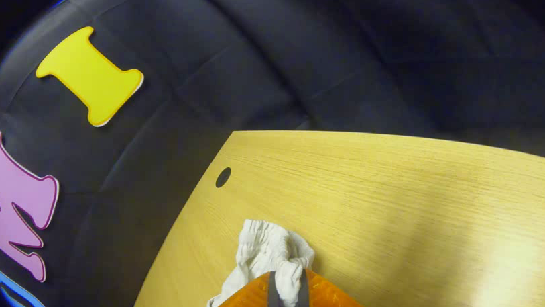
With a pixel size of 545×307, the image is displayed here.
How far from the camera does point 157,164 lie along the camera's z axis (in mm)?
488

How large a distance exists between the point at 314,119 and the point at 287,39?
271mm

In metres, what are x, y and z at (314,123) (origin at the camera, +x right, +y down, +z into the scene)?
(0.123, -0.104, 0.630)

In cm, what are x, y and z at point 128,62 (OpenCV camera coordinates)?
(-36.4, -27.7, 40.6)

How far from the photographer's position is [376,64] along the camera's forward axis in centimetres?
41.8

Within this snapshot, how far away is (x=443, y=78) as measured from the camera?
1.110ft

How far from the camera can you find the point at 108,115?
0.394m

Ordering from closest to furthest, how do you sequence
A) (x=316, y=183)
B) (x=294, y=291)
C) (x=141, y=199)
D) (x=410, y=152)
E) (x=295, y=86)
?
1. (x=294, y=291)
2. (x=410, y=152)
3. (x=316, y=183)
4. (x=141, y=199)
5. (x=295, y=86)

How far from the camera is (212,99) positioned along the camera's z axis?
1.842 ft

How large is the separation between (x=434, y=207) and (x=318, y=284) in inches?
4.93

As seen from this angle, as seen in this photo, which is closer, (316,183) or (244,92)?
(316,183)

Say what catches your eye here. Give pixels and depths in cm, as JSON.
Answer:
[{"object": "light wood counter", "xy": [426, 203], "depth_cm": 14.7}]

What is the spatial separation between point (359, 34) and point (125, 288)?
969 millimetres

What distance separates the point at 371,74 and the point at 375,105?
92 mm

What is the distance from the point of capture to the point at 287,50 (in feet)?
1.678

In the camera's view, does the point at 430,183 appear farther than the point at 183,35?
No

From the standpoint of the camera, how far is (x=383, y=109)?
1.579 ft

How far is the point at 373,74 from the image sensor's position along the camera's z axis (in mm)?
439
